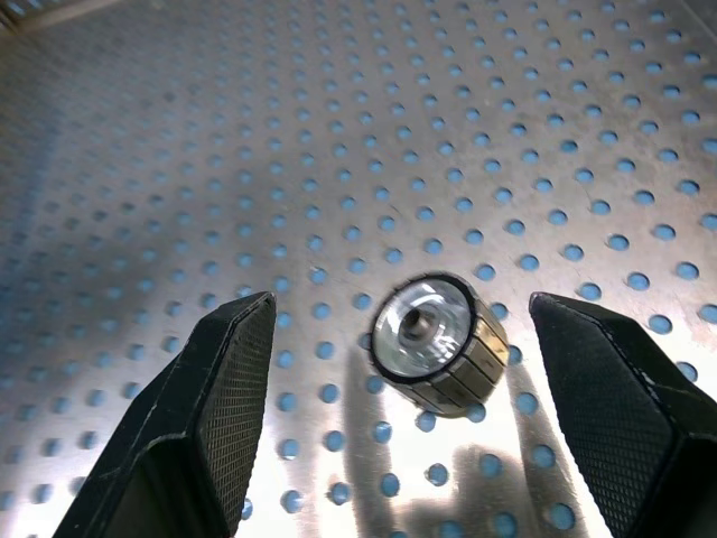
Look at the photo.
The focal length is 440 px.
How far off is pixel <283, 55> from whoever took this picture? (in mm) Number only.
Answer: 251
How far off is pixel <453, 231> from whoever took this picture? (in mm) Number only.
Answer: 170
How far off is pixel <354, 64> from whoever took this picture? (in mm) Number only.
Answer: 232
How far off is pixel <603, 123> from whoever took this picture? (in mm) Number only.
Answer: 176
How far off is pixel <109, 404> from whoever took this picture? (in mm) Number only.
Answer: 170
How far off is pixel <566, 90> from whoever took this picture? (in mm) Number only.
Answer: 189
